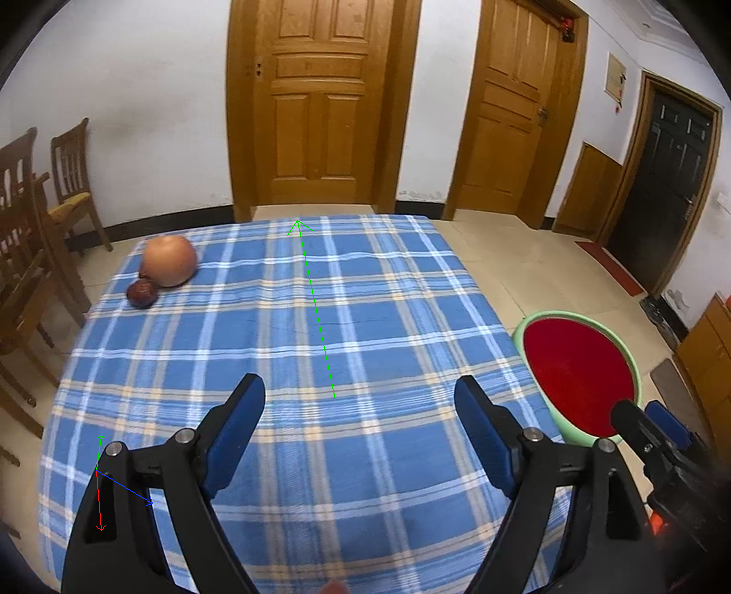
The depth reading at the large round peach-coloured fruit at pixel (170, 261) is 11 inches.
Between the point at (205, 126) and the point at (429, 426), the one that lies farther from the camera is the point at (205, 126).
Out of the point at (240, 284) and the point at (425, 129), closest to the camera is the point at (240, 284).
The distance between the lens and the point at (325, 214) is 66 inches.
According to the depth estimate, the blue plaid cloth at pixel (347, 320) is 12 inches from the camera.
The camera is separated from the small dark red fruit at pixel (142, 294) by 10 inches.
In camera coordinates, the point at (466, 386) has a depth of 4 inches.
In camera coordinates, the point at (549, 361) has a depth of 17 inches.
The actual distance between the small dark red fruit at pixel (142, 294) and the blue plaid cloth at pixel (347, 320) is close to 10 inches.
